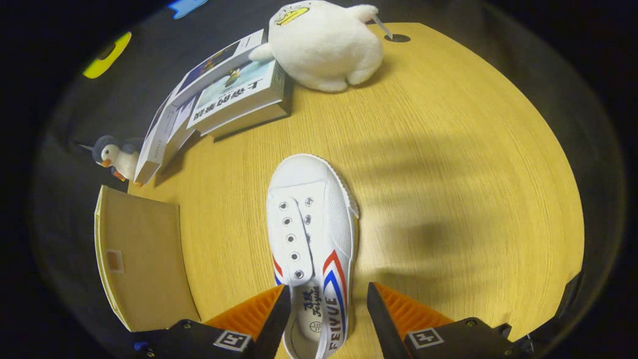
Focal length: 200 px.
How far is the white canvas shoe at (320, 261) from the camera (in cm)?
18.0
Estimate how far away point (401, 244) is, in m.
0.189
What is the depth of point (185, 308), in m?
0.247
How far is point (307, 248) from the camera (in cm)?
17.0
